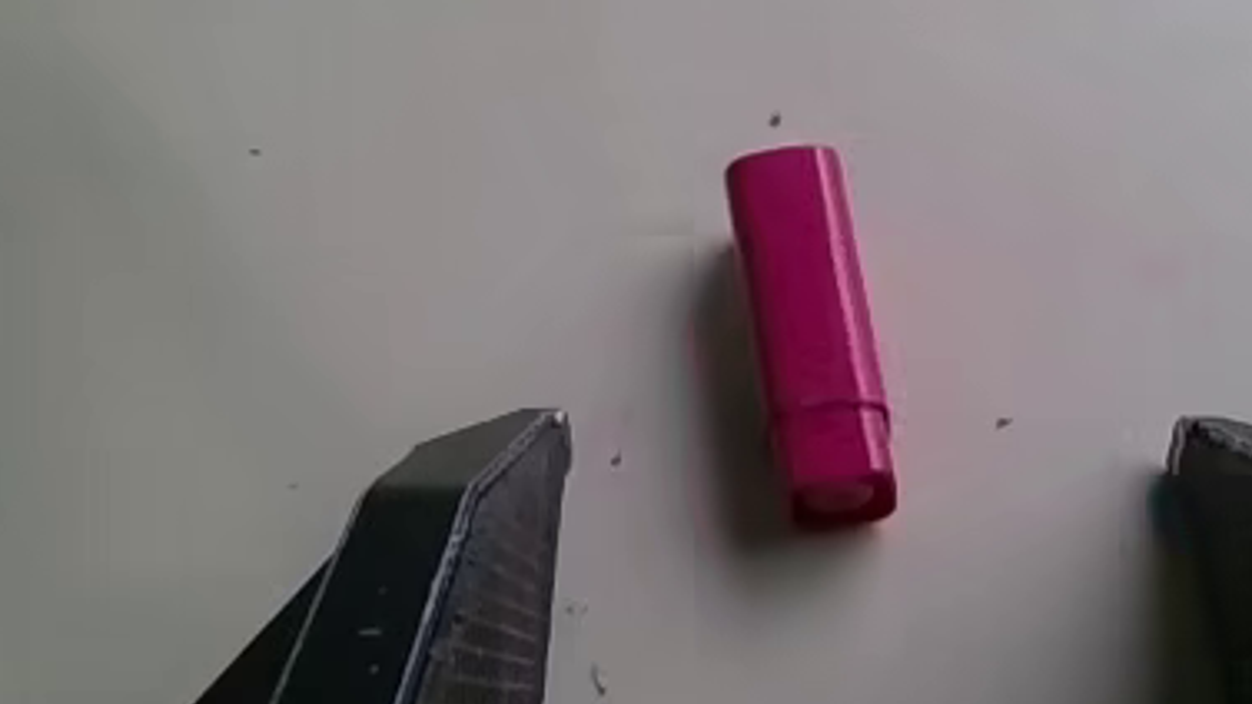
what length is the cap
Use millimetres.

31 millimeters.

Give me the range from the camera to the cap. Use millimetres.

100 millimeters.

